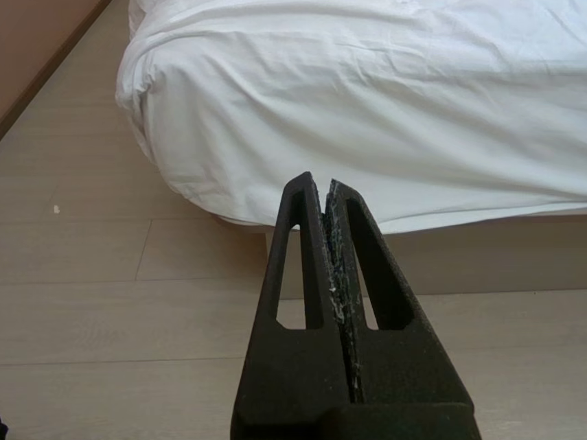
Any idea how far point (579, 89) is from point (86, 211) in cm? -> roughly 107.9 centimetres
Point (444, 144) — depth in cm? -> roughly 61.1 centimetres
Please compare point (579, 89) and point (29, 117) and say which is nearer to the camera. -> point (579, 89)
